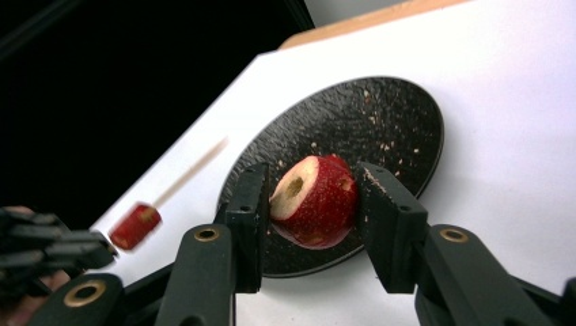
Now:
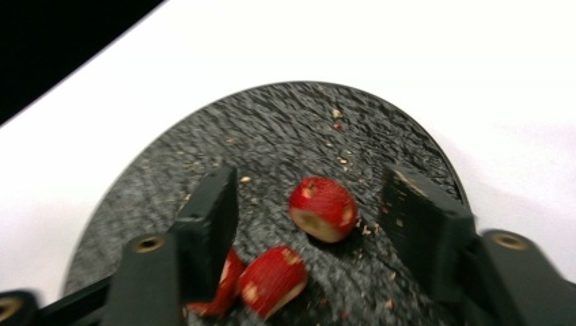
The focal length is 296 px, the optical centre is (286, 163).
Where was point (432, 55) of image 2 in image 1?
[435, 47]
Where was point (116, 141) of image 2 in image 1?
[228, 153]
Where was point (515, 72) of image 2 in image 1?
[491, 42]
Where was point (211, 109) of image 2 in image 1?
[288, 113]
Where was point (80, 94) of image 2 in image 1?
[200, 135]
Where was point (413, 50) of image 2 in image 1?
[422, 48]
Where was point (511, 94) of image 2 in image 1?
[488, 55]
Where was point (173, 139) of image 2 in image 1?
[266, 135]
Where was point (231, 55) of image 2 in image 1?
[298, 85]
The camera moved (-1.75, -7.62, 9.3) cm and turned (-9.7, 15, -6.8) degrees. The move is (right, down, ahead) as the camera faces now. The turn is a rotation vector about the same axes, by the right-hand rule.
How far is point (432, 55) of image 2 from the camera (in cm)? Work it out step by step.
In image 1: (435, 47)
Lens distortion: small
With the camera's turn undone = (435, 47) rotated by (9.7, -15, 6.8) degrees = (370, 14)
Shift in x = 370 - 432 = -62 px
Pixels from centre = 370 - 286 = 84 px
Depth = (focal length * move right - pixels from centre * move ahead) / shift = (296 * (-1.75) - 84 * 9.3) / (-62) = (-518 - 781.2) / (-62) = -1299.2 / (-62) = 21.0 cm
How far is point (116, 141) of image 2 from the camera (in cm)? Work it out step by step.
In image 1: (228, 153)
Lens distortion: small
With the camera's turn undone = (228, 153) rotated by (9.7, -15, 6.8) degrees = (144, 86)
Shift in y = 86 - 141 = -55 px
Pixels from centre = 86 - 163 = -77 px
Depth = (focal length * move down - pixels from centre * move ahead) / shift = (296 * (-7.62) - (-77) * 9.3) / (-55) = (-2255.52 - (-716.1)) / (-55) = -1539.42 / (-55) = 28.0 cm
